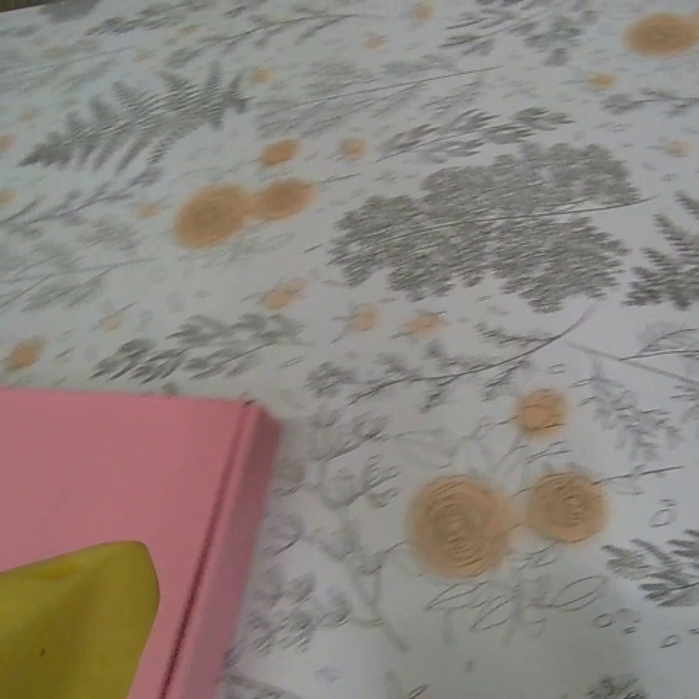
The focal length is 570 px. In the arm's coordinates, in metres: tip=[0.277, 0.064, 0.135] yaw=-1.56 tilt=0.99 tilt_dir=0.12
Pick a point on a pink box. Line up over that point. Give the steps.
Pink box: pixel (66, 472)
Where the gripper would land: (495, 632)
Offset right in the picture ≈ -0.162 m
Offset up in the picture ≈ 0.059 m
Picture right, in the arm's axes = (cos(yaw), sin(yaw)) = (cos(-1.56), sin(-1.56)) = (0.011, -1.000)
Picture up, in the arm's axes = (-sin(yaw), cos(yaw)) = (1.000, 0.011)
Move = offset right · picture right + offset up · picture up = -0.162 · (0.011, -1.000) + 0.059 · (1.000, 0.011) = (0.057, 0.163) m
Goal = tip + move = (0.277, 0.064) + (0.057, 0.163) = (0.334, 0.227) m
Distance to move = √(0.057² + 0.163²) = 0.173 m
Lined up before moving (within 0.02 m)? 0.173 ≥ 0.02, so no
